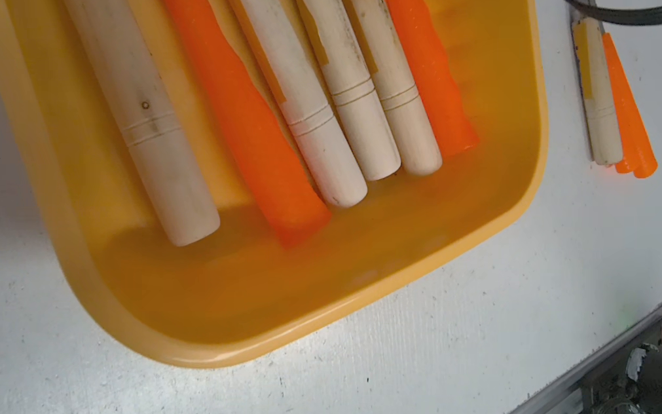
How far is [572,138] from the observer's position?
0.41 metres

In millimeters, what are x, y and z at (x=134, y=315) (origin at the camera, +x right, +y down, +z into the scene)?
(-59, 30, 132)

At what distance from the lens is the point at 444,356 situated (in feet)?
1.06

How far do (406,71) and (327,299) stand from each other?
13.3 cm

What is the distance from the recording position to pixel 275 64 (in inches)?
8.08

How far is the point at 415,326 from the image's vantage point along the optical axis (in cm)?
30.5

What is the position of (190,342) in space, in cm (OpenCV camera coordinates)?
(-4.6, 4.1, 14.5)

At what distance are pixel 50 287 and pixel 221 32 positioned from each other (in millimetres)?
132

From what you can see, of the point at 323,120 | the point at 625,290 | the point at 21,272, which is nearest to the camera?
the point at 21,272

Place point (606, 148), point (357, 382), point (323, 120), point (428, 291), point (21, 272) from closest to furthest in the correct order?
point (21, 272) < point (323, 120) < point (357, 382) < point (428, 291) < point (606, 148)

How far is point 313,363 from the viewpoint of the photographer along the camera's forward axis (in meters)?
0.26

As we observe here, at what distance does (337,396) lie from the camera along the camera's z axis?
0.27m

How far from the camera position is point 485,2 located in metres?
0.25

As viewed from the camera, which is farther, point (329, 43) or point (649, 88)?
point (649, 88)

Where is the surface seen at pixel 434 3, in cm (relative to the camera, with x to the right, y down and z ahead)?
(6.5, -12.0, 27.2)

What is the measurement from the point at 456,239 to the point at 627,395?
36.4 centimetres

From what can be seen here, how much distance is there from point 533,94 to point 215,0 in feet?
0.58

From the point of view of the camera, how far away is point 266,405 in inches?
9.55

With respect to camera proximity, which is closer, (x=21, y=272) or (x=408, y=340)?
(x=21, y=272)

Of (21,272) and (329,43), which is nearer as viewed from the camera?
(21,272)

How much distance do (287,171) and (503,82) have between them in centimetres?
13.9

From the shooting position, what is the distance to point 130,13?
0.17m

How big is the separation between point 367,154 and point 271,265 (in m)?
0.07
